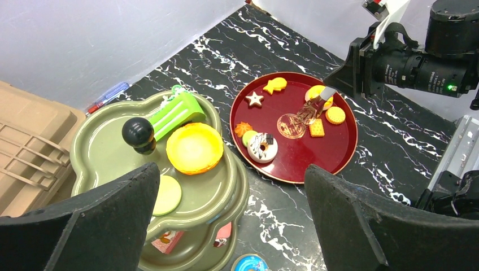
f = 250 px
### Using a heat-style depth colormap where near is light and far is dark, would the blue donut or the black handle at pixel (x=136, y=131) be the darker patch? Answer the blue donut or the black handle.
the blue donut

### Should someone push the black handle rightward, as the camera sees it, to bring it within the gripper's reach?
yes

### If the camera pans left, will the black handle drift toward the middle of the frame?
yes

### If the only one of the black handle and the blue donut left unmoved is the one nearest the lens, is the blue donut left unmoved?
no

